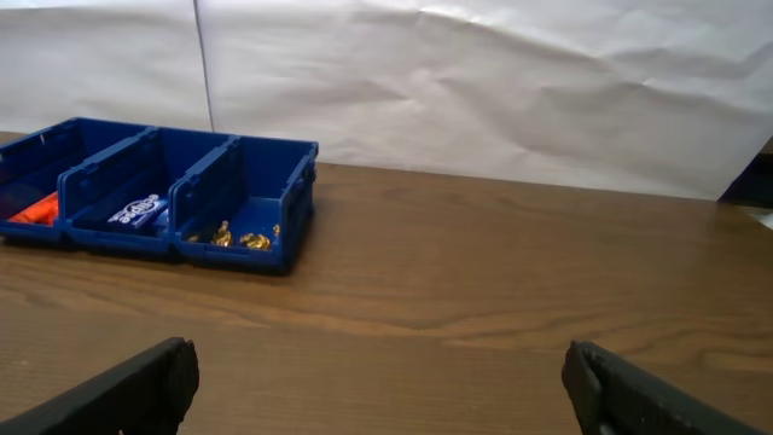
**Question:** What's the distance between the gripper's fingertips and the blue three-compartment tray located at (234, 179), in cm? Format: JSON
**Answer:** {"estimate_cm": 39.1}

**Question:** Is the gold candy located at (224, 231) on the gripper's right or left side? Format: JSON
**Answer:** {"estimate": "left"}

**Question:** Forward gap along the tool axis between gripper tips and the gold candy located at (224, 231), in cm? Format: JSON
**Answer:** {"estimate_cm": 28.5}

